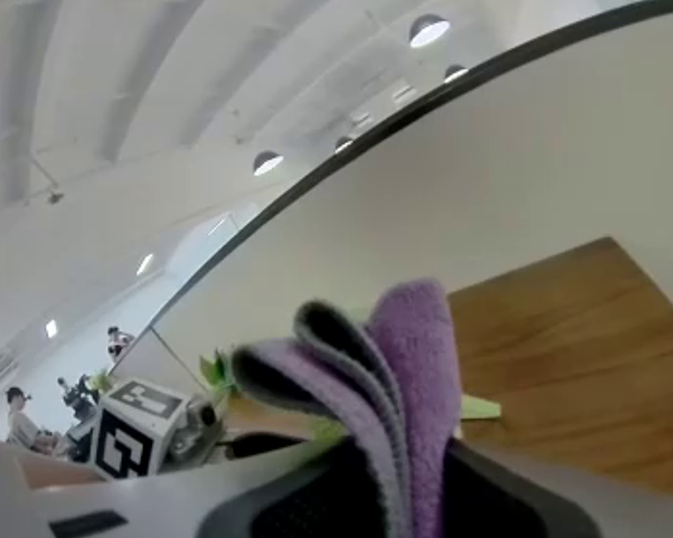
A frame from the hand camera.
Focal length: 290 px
range to pixel (500, 27):
378.6 cm.
folded purple cloth (x, y):
(409, 375)
